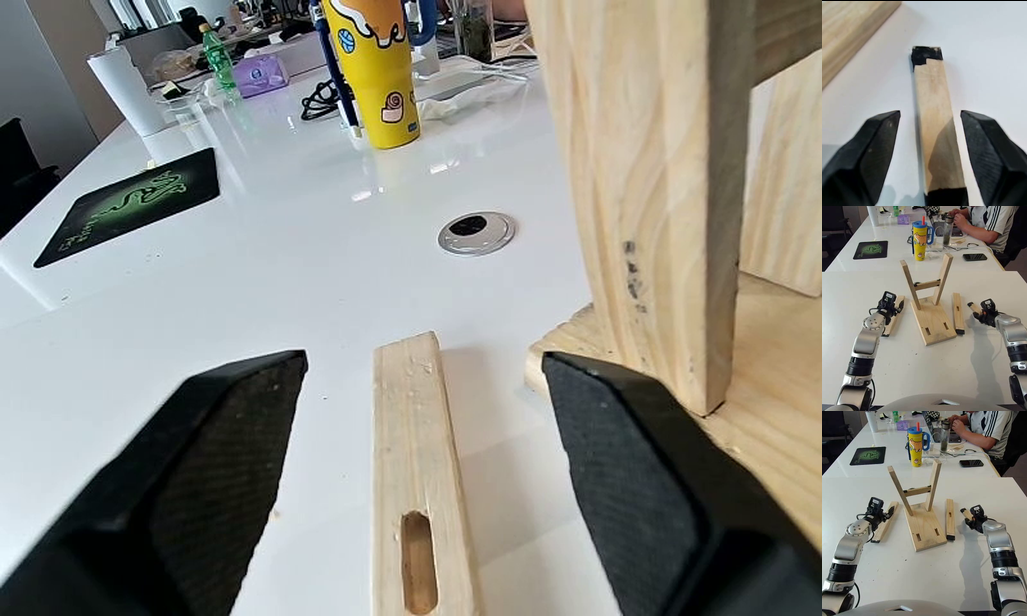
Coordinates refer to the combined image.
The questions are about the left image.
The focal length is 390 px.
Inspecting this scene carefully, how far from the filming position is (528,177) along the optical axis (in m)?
0.34

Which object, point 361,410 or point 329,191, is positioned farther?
point 329,191

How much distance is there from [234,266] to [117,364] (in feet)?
0.40

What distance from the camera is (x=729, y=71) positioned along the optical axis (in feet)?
0.22

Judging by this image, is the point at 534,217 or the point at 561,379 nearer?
the point at 561,379

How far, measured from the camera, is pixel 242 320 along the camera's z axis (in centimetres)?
28.8

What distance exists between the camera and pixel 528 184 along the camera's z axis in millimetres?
336

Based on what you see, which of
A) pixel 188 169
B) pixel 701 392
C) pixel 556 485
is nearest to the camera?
pixel 701 392

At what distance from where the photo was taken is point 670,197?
3.38 inches

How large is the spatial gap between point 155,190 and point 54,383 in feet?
1.31

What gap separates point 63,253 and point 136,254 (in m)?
0.14

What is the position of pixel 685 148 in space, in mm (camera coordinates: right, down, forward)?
(53, -37, 77)

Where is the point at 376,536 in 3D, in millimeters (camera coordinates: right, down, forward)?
(-15, 72, 140)

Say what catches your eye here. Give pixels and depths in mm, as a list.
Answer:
- loose slotted leg [413, 488]: 148 mm

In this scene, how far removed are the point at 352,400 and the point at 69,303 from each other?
1.152 ft

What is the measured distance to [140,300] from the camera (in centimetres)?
34.6

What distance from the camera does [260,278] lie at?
328mm

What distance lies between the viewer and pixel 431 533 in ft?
0.46
